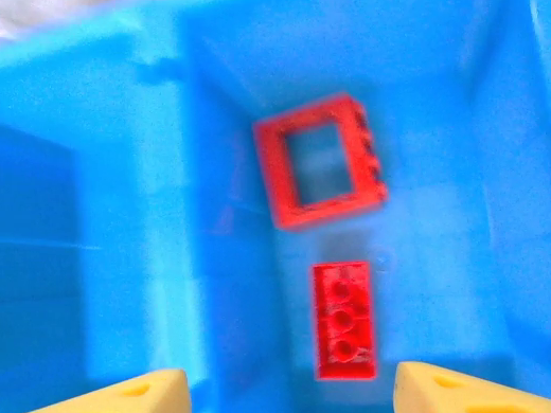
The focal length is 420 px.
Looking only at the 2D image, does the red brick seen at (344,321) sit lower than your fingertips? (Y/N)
N.
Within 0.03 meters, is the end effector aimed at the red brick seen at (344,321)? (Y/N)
N.
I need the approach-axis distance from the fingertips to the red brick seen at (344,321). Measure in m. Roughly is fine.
About 0.12 meters.
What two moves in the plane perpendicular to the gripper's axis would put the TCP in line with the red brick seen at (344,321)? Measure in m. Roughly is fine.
Right 0.03 meters; down 0.08 meters.
